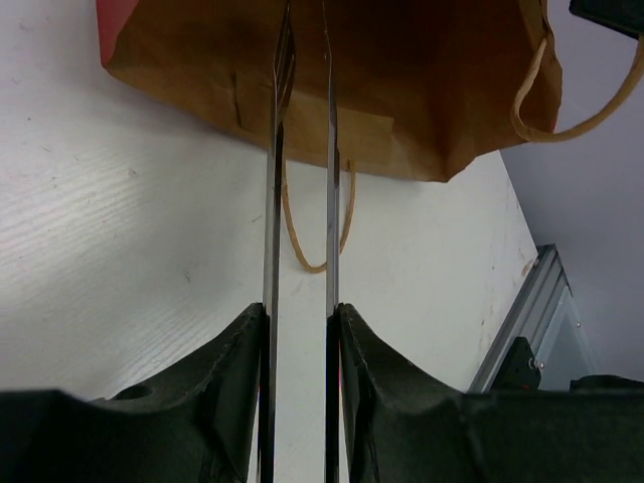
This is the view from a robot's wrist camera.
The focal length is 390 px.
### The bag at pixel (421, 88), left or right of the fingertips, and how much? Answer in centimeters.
9.8 to the right

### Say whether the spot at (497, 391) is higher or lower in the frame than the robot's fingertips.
lower

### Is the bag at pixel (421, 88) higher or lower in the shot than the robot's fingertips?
higher

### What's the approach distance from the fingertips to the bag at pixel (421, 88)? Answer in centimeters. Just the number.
27.5

